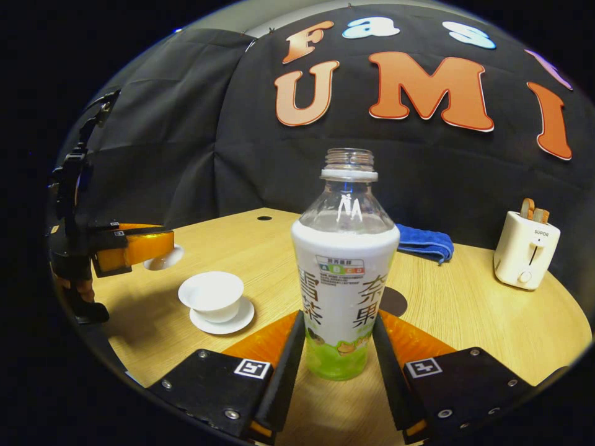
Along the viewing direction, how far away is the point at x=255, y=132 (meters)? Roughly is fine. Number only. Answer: 0.73
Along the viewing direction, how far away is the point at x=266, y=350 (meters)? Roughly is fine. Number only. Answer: 0.09
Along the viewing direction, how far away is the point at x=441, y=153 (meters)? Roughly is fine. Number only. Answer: 0.38
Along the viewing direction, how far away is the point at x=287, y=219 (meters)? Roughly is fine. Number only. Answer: 0.66
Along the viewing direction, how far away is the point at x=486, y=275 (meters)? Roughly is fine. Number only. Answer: 0.26
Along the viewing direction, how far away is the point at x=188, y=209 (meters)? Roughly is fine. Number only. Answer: 0.86
